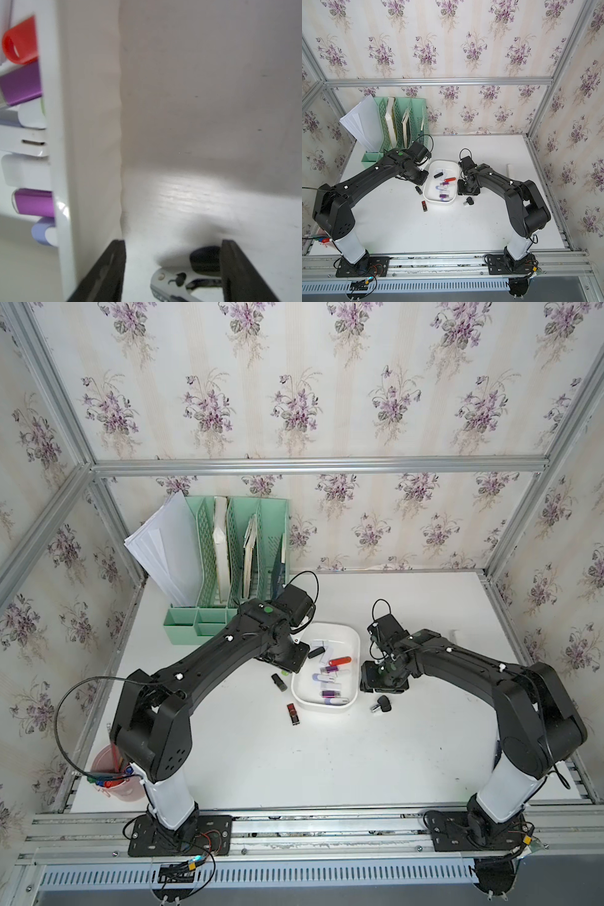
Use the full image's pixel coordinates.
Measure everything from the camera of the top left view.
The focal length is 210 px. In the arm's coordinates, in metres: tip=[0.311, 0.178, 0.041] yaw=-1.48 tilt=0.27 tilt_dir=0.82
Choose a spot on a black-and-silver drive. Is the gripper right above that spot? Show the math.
Black-and-silver drive: at (205, 259)
Where the gripper would land: (177, 207)
Gap right in the picture ≈ 0.018 m
Gap up in the picture ≈ -0.031 m
Picture right, in the arm's axes = (cos(yaw), sin(yaw)) = (cos(-1.48), sin(-1.48)) = (0.091, -0.996)
Picture up, in the arm's axes = (-sin(yaw), cos(yaw)) = (0.996, 0.091)
Move = gap right × picture right + gap up × picture up = 0.018 × (0.091, -0.996) + (-0.031) × (0.996, 0.091) = (-0.029, -0.021) m
Target = tip + move = (0.311, 0.178) + (-0.029, -0.021) = (0.282, 0.157) m
Distance to move = √((-0.029)² + (-0.021)²) = 0.036 m
Lined up (within 0.02 m)? 0.036 ≥ 0.02, so no
